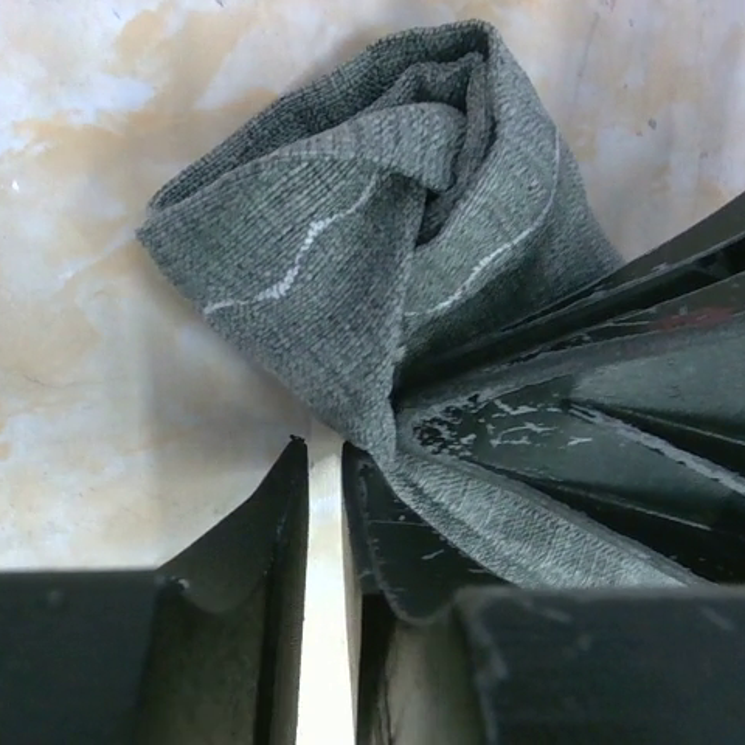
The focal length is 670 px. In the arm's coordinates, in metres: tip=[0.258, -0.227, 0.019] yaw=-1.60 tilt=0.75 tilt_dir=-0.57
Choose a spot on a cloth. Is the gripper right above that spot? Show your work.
Cloth: at (376, 225)
Spot straight below the gripper: (326, 459)
Gap right in the picture ≈ -0.003 m
Gap up in the picture ≈ 0.052 m
Picture right, in the arm's axes = (cos(yaw), sin(yaw)) = (cos(-1.60), sin(-1.60)) = (-0.029, -1.000)
Picture up, in the arm's axes = (-sin(yaw), cos(yaw)) = (1.000, -0.029)
Move = gap right · picture right + gap up · picture up = -0.003 · (-0.029, -1.000) + 0.052 · (1.000, -0.029) = (0.052, 0.001) m
Target = tip + move = (0.258, -0.227) + (0.052, 0.001) = (0.310, -0.226) m
Length of the move = √(0.052² + 0.001²) = 0.052 m
Lined up (within 0.02 m)? 0.052 ≥ 0.02, so no
